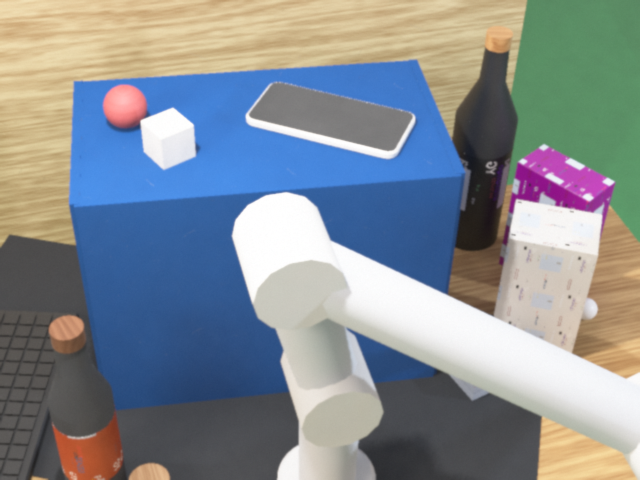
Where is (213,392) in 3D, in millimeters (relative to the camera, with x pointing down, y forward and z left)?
(168, 1141, 118)

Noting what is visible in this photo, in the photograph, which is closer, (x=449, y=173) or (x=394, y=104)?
(x=449, y=173)

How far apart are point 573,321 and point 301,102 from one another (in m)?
0.396

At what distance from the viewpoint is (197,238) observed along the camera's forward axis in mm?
991

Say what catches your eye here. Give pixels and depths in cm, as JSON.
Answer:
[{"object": "ball", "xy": [125, 106], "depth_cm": 100.7}]

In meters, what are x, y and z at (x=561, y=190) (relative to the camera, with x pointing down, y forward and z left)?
(-0.057, 1.192, -0.279)

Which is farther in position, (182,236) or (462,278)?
(462,278)

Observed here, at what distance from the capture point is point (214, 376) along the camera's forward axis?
1.124m

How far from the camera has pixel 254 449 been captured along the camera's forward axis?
1100mm

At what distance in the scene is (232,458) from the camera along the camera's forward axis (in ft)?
3.577

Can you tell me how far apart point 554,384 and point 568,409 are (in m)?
0.026

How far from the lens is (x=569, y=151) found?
2.881 m

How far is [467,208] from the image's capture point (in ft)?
4.274

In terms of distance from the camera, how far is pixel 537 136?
2.932 m

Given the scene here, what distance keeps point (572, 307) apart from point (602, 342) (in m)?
0.108

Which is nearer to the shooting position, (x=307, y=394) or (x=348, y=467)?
(x=307, y=394)

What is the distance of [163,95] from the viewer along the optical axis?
108.3 centimetres

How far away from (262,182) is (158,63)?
22.15 inches
